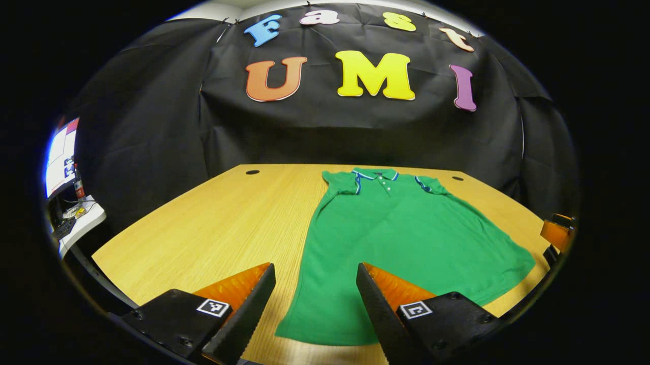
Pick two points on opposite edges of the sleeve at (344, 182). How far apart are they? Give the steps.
Actual size: about 8.9 cm
Edge pixels: (327, 182), (358, 183)
Size in pixels = sqrt((358 - 327)^2 + (183 - 182)^2) = 31 px
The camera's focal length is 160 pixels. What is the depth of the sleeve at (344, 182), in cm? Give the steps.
Distance from the camera = focal length * actual size / size in pixels = 160 * 8.9 / 31 = 45.9 cm
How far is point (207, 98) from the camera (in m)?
0.591
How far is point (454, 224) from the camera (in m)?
0.236
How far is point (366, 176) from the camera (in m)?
0.492
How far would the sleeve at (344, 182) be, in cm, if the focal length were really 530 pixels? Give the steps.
Distance from the camera = focal length * actual size / size in pixels = 530 * 8.9 / 31 = 152.2 cm
